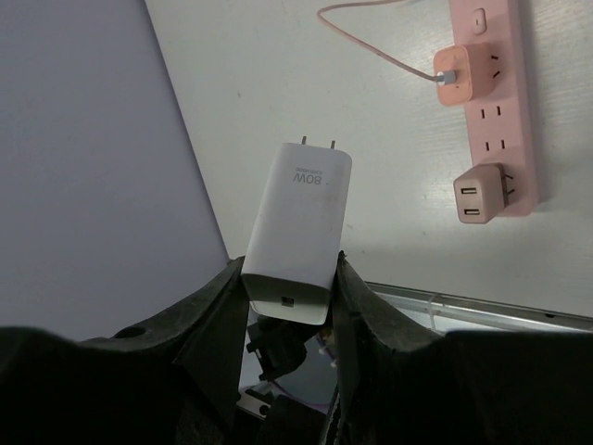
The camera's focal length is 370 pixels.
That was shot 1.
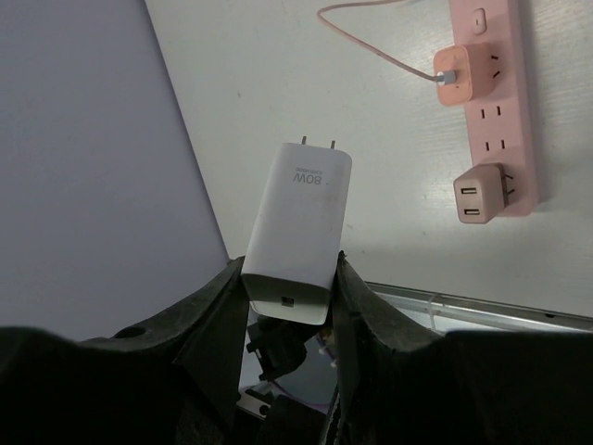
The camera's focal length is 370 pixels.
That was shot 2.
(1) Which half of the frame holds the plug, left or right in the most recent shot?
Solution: right
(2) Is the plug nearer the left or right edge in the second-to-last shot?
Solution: right
